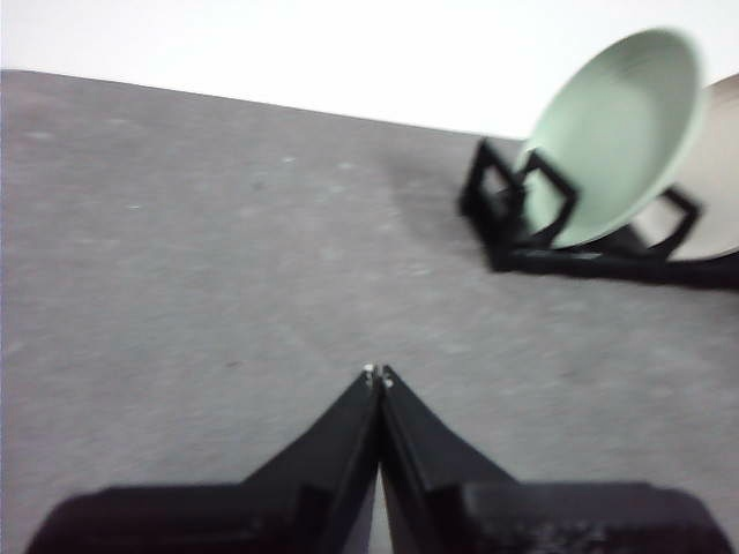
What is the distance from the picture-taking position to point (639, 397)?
34.6 centimetres

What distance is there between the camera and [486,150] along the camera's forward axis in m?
0.485

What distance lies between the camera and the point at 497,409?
12.28 inches

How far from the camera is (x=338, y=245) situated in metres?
0.434

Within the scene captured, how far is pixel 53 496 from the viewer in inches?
8.62

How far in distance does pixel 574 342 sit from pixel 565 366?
33mm

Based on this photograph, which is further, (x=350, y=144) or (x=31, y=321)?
(x=350, y=144)

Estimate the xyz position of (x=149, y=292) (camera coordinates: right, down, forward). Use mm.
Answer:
(-146, 9, 336)

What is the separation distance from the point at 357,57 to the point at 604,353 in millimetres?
510

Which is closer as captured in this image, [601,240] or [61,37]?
[601,240]

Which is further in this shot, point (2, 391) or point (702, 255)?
point (702, 255)

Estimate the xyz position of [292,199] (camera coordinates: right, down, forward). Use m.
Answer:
(-0.079, -0.073, 0.486)

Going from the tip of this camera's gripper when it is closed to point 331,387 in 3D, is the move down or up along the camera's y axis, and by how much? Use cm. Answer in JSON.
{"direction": "down", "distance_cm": 3.6}

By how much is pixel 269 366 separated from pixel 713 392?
0.302m

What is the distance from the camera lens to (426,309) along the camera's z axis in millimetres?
382

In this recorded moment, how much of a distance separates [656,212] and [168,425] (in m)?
0.479

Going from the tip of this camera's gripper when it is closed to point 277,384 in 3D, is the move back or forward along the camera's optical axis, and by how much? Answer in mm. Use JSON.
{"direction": "forward", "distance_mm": 161}

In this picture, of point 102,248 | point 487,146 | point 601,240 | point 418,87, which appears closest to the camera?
point 102,248

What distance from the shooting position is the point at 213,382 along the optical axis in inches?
11.24

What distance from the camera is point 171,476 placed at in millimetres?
237

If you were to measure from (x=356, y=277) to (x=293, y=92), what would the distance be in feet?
1.343

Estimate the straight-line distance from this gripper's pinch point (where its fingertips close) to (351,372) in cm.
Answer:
18.3

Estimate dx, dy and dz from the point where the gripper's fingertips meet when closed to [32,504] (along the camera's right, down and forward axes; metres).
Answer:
(-0.141, 0.066, 0.081)

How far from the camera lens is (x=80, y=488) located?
0.224m

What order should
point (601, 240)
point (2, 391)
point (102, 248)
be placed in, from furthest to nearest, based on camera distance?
point (601, 240) → point (102, 248) → point (2, 391)

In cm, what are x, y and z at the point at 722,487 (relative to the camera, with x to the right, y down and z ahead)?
(19.3, 11.8, 29.4)

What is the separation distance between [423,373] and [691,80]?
0.306 m
